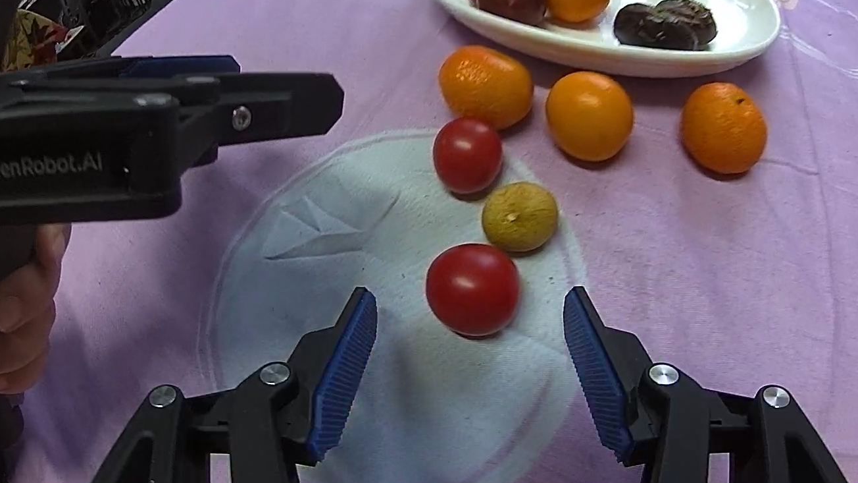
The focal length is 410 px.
Is the red tomato @ (468, 154) too wide relative to a 5 cm gripper opening? Answer yes or no.

no

Would the robot find the yellowish fruit @ (520, 217) too wide for its fingers, which open to 6 cm? Answer yes or no.

no

